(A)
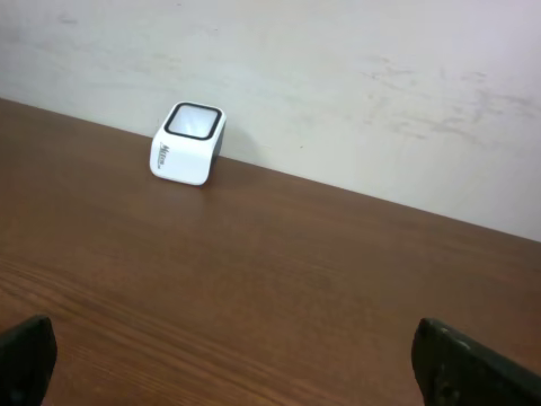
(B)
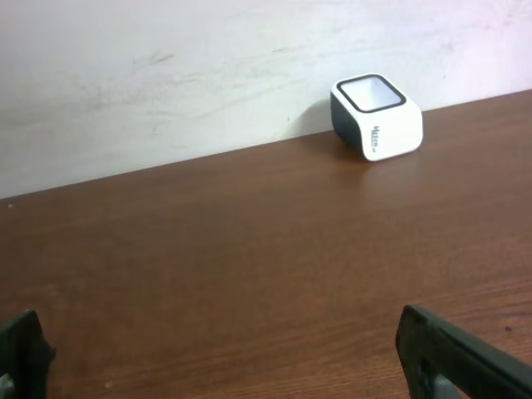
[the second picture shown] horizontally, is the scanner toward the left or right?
right
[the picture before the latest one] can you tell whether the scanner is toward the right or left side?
left
